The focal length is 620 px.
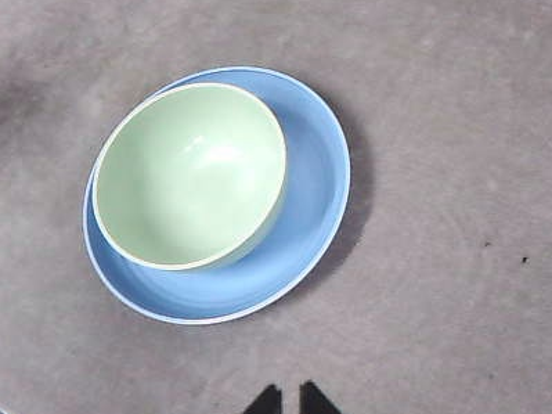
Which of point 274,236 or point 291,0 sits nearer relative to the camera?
point 274,236

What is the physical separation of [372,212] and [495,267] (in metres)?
0.09

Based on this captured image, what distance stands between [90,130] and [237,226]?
173 millimetres

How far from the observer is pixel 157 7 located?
0.57m

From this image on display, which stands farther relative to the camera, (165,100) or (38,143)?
(38,143)

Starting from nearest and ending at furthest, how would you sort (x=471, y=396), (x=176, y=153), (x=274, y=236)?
(x=471, y=396) → (x=274, y=236) → (x=176, y=153)

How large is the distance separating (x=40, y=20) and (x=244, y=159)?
0.28 meters

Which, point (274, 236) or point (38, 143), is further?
point (38, 143)

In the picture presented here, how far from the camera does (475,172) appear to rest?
0.42 metres

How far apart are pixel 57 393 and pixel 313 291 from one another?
0.20 metres

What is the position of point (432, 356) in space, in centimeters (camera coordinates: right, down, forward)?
(9.7, 9.3, 37.9)

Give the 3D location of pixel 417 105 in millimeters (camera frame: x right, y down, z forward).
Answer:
(103, -73, 459)

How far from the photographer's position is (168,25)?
0.56 meters

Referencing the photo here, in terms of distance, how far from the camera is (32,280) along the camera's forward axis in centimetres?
48.5

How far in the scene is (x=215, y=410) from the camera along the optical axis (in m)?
0.40

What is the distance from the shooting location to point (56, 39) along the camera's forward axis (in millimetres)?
590

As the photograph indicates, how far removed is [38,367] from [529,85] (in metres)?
0.40

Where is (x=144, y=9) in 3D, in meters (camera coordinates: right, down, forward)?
(-0.117, -0.176, 0.577)

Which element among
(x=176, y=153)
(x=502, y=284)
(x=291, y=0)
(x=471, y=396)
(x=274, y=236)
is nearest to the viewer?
(x=471, y=396)

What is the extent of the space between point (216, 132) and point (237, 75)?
56mm

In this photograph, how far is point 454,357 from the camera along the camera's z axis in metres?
0.38

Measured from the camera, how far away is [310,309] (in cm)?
41.3

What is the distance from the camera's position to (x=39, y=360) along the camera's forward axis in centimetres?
45.4
